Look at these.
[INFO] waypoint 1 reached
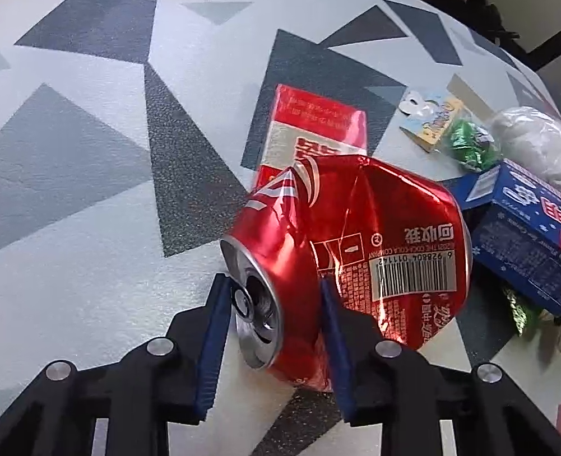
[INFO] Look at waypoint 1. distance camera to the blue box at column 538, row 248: 14.9 centimetres
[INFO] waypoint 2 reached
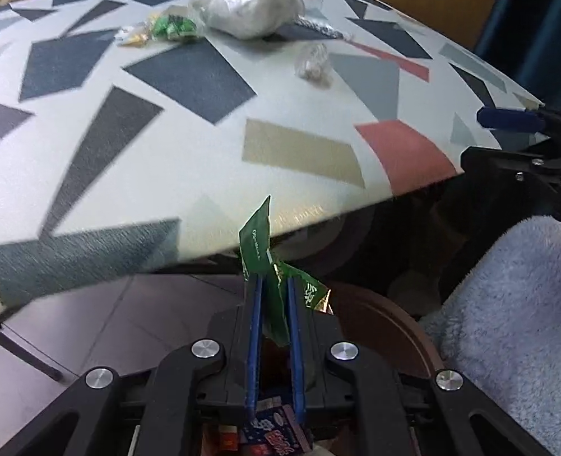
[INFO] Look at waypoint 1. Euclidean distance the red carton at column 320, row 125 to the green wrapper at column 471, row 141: 13.7 centimetres
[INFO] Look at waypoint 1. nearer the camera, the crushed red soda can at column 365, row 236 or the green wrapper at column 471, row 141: the crushed red soda can
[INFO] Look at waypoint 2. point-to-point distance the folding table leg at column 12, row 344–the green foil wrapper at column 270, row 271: 47.8 centimetres
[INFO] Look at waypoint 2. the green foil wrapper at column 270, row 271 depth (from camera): 12.2 centimetres
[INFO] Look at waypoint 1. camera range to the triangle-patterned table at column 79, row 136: 15.9 centimetres
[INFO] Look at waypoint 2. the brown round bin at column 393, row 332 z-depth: 36.2 centimetres
